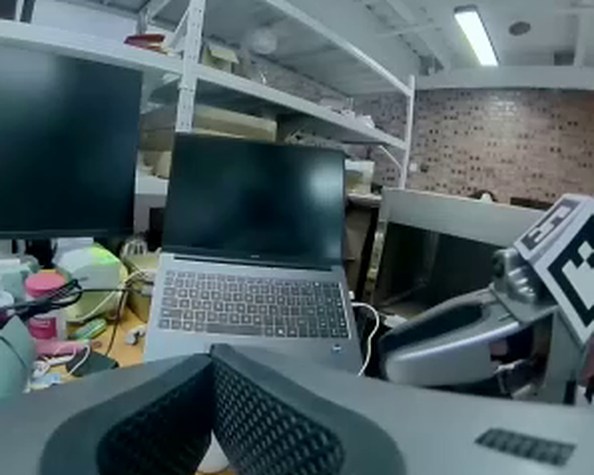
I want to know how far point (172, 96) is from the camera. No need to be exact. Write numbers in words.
One hundred fourteen centimetres

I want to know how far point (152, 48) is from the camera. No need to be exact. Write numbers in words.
Seventy-six centimetres

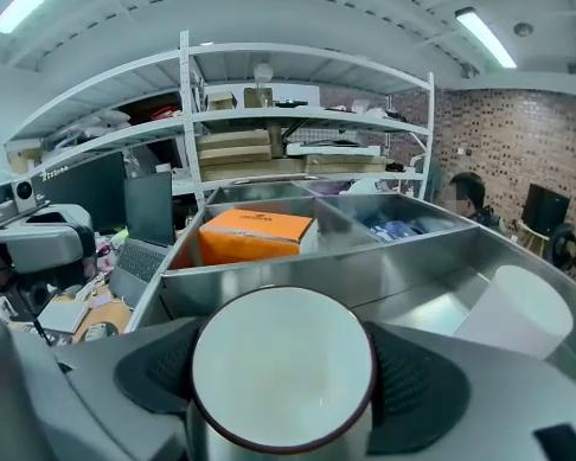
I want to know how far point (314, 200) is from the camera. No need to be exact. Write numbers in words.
Thirty-five centimetres

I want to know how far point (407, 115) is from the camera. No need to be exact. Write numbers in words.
Two hundred eighty-three centimetres

